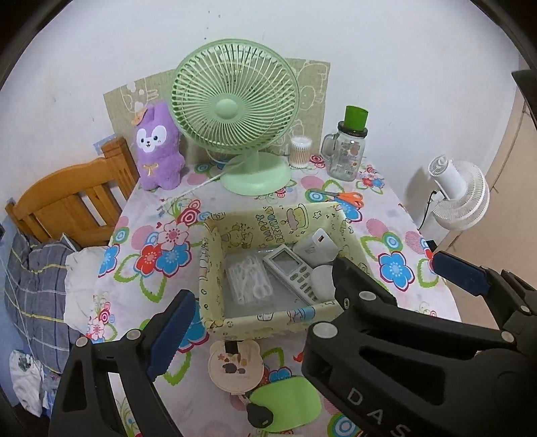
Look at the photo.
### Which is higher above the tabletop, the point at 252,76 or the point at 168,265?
the point at 252,76

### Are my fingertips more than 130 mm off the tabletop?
yes

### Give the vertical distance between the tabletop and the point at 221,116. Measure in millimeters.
198 mm

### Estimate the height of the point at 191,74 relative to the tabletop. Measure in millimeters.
274 mm

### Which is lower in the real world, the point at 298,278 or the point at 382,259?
the point at 382,259

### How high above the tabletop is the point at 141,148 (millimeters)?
120 mm

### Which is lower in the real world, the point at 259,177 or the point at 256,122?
the point at 259,177

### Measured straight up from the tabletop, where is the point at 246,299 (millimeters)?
23 mm

